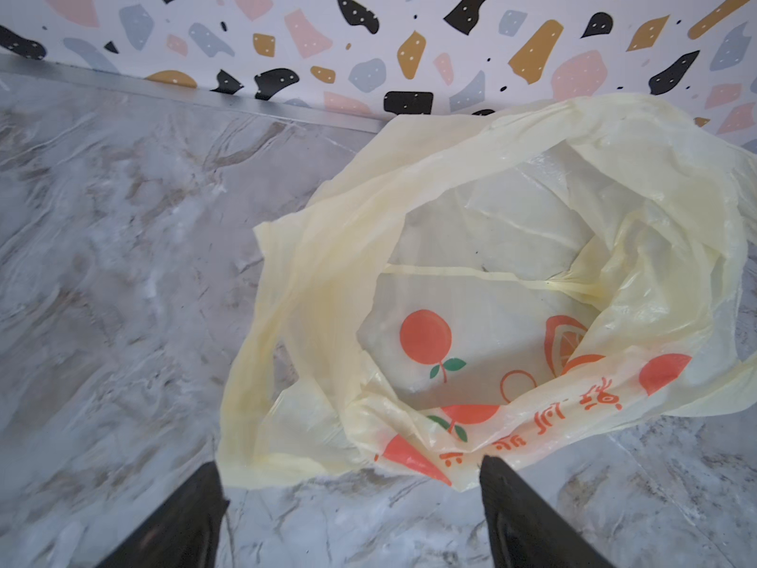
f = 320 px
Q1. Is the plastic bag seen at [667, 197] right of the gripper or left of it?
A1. Right.

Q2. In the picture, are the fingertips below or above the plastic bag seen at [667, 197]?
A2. Below.

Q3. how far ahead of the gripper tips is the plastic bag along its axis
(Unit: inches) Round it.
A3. Roughly 7 in.

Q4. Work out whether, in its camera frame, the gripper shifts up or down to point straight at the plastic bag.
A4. Up.

